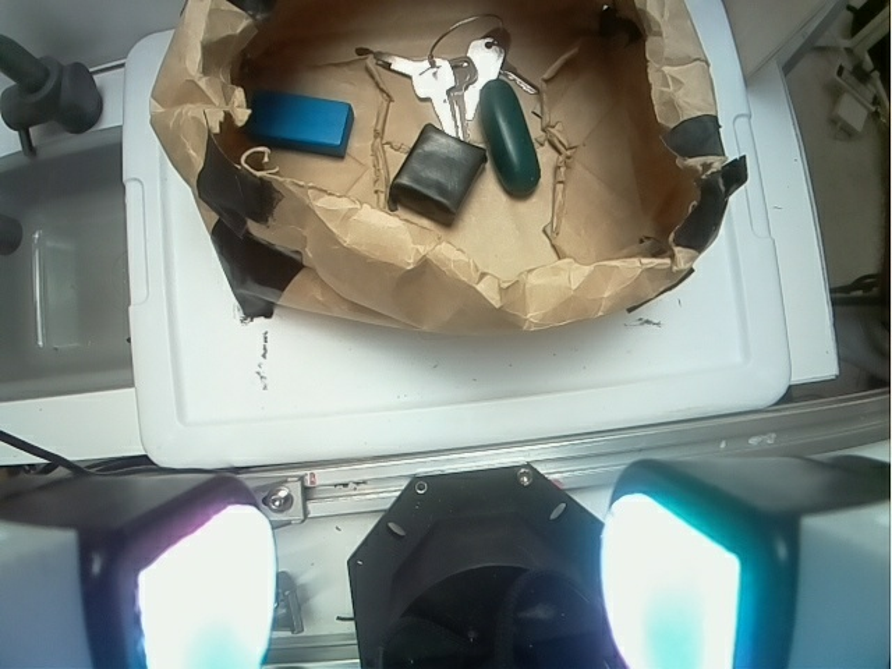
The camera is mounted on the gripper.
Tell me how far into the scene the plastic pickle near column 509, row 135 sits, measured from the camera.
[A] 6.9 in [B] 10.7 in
[B] 10.7 in

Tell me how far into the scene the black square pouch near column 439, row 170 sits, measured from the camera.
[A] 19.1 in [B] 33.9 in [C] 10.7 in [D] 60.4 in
[C] 10.7 in

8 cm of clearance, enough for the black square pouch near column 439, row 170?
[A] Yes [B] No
[A] Yes

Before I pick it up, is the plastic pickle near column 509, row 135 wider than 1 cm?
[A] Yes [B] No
[A] Yes

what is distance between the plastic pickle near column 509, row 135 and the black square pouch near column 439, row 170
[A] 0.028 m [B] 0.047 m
[B] 0.047 m

